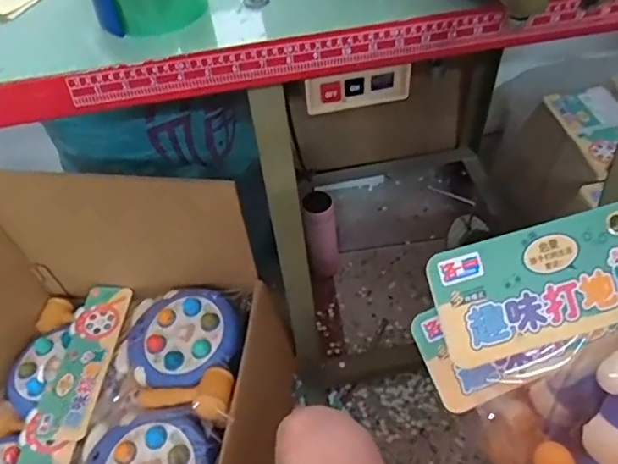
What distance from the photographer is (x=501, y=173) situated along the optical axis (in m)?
1.188

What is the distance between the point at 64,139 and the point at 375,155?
76.0cm

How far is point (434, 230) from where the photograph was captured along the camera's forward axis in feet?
3.961

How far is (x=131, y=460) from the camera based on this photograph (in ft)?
2.031

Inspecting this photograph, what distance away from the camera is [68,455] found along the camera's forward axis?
0.649 metres

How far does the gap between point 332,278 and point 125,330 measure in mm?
479

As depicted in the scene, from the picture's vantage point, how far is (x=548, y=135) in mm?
1047

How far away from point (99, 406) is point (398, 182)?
2.890 feet

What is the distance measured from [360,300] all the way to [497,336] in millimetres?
817

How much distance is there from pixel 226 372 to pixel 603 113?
2.889ft

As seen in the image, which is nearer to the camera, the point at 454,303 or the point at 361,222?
the point at 454,303

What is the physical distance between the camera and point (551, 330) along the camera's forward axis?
29.7 cm

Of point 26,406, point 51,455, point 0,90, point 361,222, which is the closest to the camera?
point 0,90

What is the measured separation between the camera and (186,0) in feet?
1.633

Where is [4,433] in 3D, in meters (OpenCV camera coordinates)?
(-0.429, 0.285, 0.724)

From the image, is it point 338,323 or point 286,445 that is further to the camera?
point 338,323

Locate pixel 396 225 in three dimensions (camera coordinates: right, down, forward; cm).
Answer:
(21.4, -1.6, 125.5)

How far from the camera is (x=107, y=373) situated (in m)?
0.718

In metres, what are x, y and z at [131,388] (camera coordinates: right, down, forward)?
(-0.249, 0.219, 0.721)

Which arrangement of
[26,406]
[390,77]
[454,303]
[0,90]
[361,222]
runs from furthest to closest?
[361,222]
[26,406]
[390,77]
[0,90]
[454,303]

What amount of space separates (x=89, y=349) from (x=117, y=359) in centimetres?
5.1

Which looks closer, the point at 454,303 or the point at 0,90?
the point at 454,303

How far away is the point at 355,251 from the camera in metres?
1.180
